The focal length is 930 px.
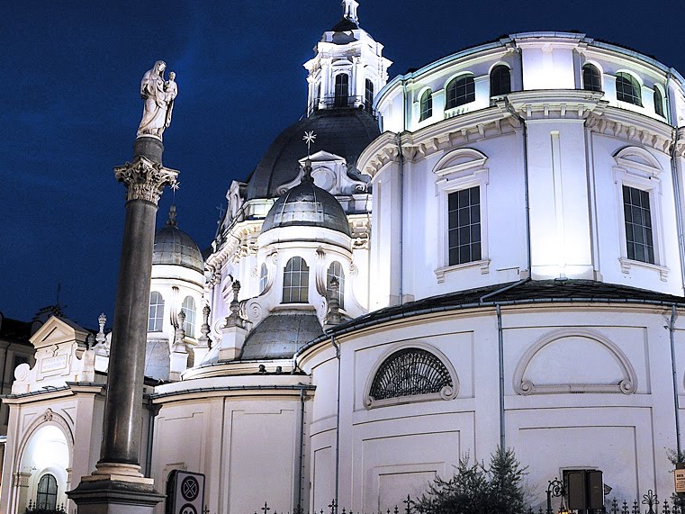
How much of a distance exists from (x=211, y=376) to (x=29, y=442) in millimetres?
9141

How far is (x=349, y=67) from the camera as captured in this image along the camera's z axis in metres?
58.0

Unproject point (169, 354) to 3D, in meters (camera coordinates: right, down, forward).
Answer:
(-7.80, 4.42, 42.94)

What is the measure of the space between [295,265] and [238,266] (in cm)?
651

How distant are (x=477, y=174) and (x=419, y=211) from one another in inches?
93.6

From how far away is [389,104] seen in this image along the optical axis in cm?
3302

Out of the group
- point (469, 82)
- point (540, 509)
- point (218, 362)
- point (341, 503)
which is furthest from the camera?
point (218, 362)

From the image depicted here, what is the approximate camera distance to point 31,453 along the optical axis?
39.2 meters

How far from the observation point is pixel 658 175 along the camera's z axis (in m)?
29.2

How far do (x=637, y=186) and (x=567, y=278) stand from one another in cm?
444

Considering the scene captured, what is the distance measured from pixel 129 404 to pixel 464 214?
46.1 ft

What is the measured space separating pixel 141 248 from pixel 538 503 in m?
11.0

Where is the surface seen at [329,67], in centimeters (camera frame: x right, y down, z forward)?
(-73, -1160, 5820)

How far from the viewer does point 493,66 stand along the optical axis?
3016 cm

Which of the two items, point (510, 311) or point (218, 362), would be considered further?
point (218, 362)

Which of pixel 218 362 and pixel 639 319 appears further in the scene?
pixel 218 362

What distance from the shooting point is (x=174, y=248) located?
155ft

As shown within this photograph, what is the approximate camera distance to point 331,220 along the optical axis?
1563 inches

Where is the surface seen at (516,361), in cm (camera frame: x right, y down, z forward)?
(438, 263, 2325)

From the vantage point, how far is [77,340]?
38.4 m

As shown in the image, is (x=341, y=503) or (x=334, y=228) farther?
(x=334, y=228)

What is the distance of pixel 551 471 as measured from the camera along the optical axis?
2221 cm

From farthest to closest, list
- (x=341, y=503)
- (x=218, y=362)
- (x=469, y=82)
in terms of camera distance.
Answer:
1. (x=218, y=362)
2. (x=469, y=82)
3. (x=341, y=503)
